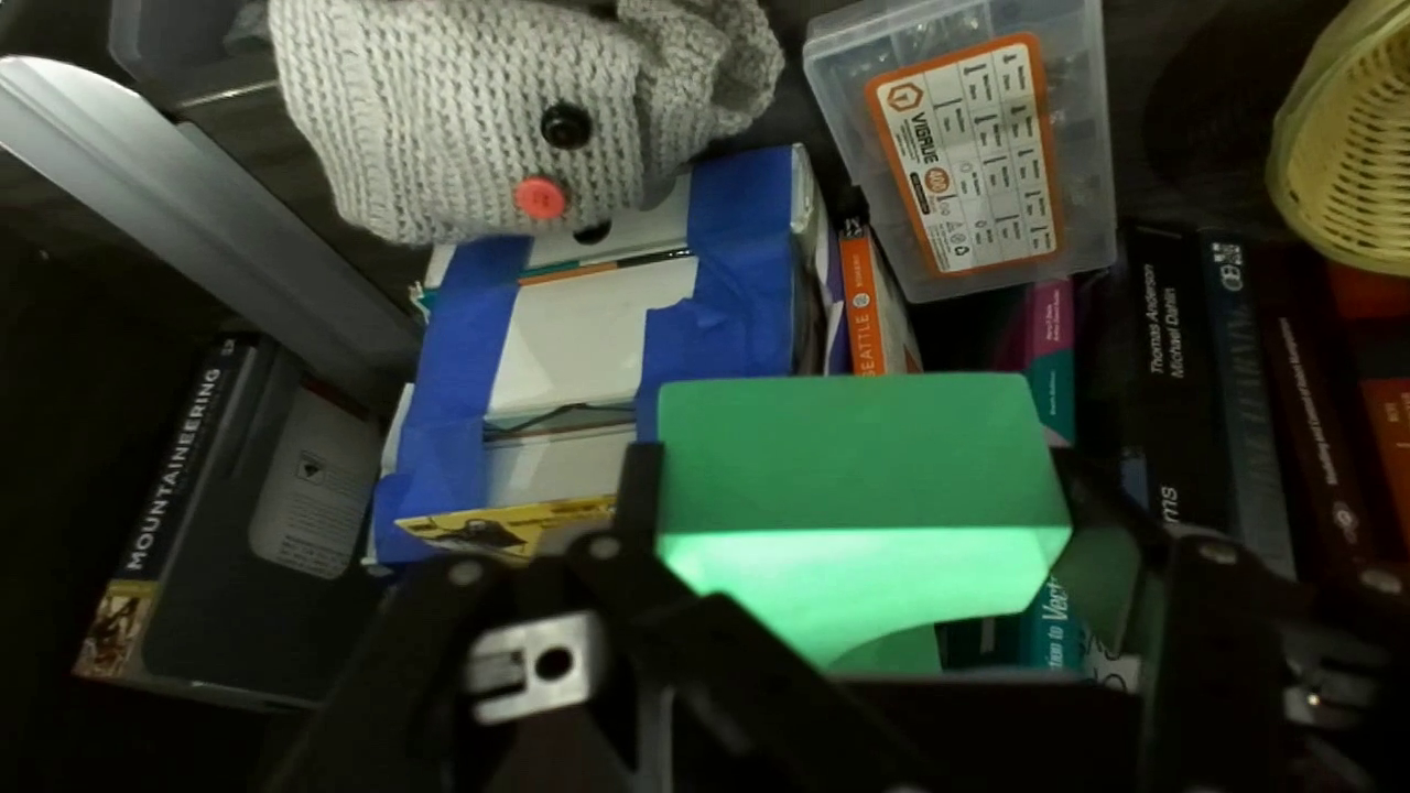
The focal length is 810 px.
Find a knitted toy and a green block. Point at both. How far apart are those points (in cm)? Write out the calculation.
Knitted toy: at (474, 122), depth ≈ 28.7 cm
Green block: at (866, 463), depth ≈ 14.6 cm
Offset across the image ≈ 15.6 cm
Depth offset = 28.7 − 14.6 = 14.1 cm
Straight-line distance = √(offset across the image² + depth offset²) = √(15.6² + 14.1²) = 21.0 cm
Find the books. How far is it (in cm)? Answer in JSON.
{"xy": [1173, 330], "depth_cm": 36.0}
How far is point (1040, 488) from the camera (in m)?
0.143
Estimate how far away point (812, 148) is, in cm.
36.8
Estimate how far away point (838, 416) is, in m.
0.154
